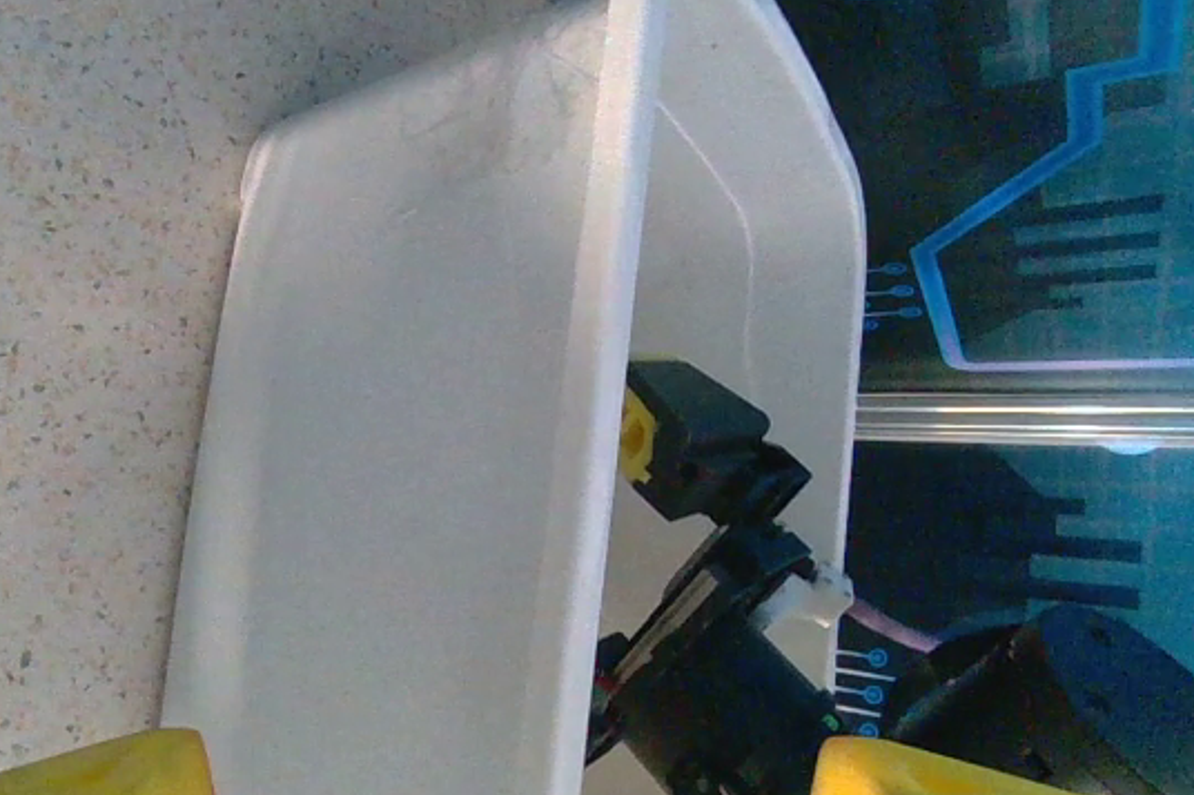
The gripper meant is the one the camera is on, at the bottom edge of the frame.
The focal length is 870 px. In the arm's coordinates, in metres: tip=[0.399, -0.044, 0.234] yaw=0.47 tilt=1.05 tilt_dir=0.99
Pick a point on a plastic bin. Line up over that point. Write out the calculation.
Plastic bin: pixel (390, 613)
Going straight down, the gripper lands: left of the picture
Gap right in the picture: about 0.103 m
Gap up in the picture: about -0.011 m
Picture right, in the arm's axes = (cos(yaw), sin(yaw)) = (cos(0.47), sin(0.47)) = (0.892, 0.453)
Picture up, in the arm's axes = (-sin(yaw), cos(yaw)) = (-0.453, 0.892)
Move = gap right * picture right + gap up * picture up = 0.103 * (0.892, 0.453) + (-0.011) * (-0.453, 0.892) = (0.097, 0.037) m
New position = tip + move = (0.399, -0.044) + (0.097, 0.037) = (0.496, -0.007) m
Distance to move = sqrt(0.097^2 + 0.037^2) = 0.104 m
Lined up before the move (within 0.02 m)? 0.104 >= 0.02, so no
